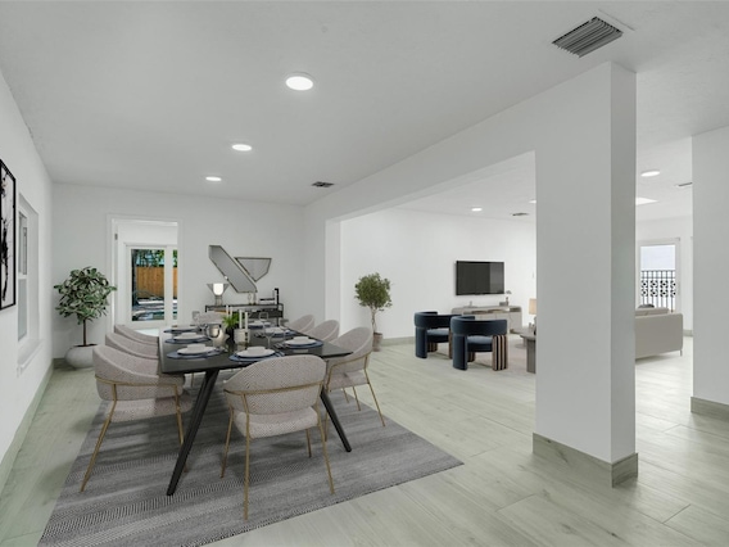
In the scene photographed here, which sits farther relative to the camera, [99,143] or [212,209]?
[212,209]

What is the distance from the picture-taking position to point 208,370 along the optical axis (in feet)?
8.42

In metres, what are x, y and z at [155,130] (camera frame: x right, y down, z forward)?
(-1.84, -1.27, 3.80)

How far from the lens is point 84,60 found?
2.61 m

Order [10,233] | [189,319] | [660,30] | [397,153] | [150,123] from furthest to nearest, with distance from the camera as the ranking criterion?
[189,319]
[397,153]
[150,123]
[10,233]
[660,30]

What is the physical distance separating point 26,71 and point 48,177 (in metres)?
3.35

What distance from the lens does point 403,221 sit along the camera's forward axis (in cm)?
809

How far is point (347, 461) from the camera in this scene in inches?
113

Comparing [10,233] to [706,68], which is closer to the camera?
[706,68]

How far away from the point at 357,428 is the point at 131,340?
2.27 m

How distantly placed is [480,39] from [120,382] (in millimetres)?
2904

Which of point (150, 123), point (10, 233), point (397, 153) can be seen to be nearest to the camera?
point (10, 233)

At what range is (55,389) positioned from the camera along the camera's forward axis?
4.85m

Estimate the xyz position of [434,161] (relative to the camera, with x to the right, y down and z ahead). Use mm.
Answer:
(695, -1108, 4102)

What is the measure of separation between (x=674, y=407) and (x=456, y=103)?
3594 millimetres

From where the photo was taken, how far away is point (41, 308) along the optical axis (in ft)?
16.3

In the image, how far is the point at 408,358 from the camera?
6530mm

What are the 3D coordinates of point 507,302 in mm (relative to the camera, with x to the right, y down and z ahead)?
(3270, 658, 9396)

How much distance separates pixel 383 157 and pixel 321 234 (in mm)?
2633

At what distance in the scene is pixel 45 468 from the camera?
2.87m

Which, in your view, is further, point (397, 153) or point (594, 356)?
point (397, 153)

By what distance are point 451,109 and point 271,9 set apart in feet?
5.27

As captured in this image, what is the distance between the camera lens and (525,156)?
3102mm
